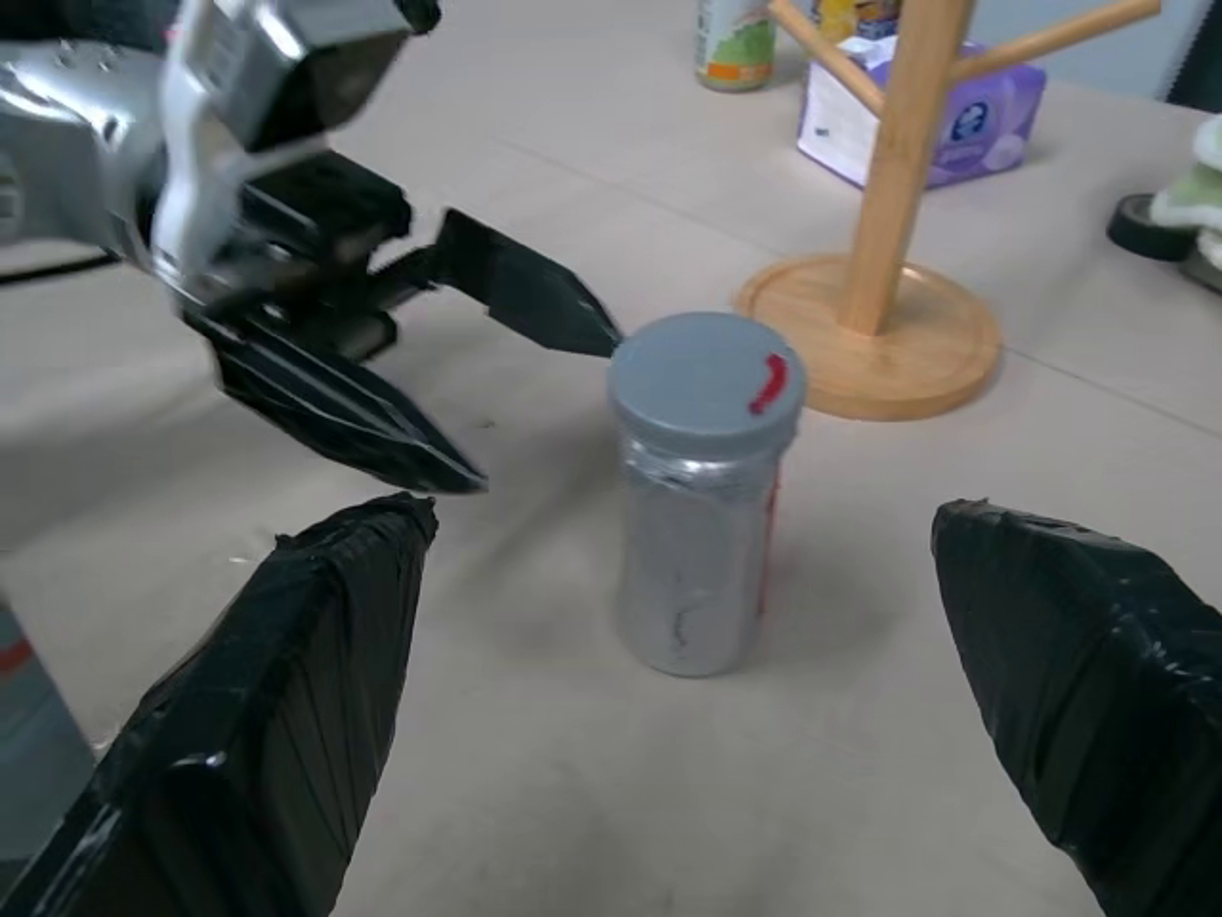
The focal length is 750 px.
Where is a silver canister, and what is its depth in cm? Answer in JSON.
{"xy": [707, 383], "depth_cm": 18.9}
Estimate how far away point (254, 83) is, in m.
0.177
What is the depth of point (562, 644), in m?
0.250
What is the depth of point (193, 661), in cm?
6.3
